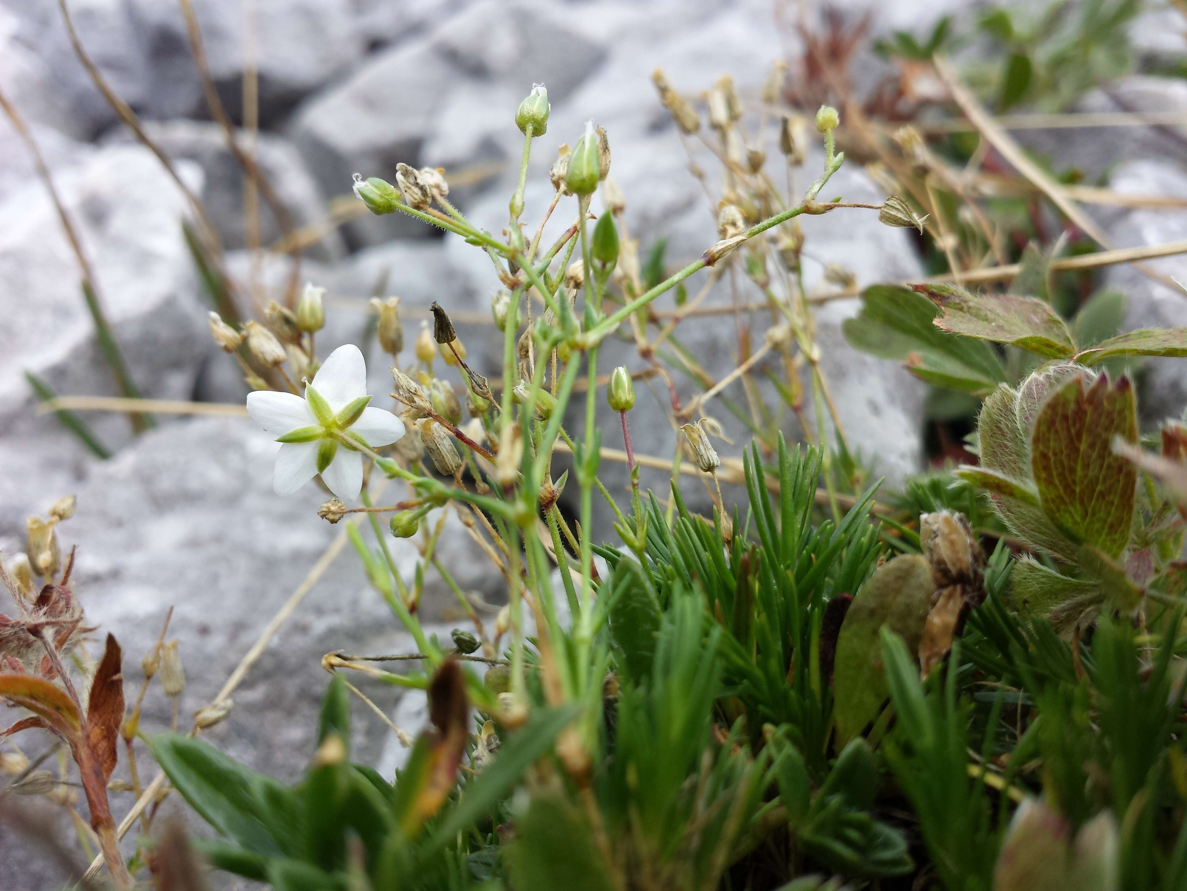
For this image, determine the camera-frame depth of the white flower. 84 millimetres
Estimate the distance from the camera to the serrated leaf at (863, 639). 75 millimetres
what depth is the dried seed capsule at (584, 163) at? 75 millimetres
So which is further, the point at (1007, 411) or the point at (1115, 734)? the point at (1007, 411)
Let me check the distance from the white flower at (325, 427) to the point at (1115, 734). 68 millimetres
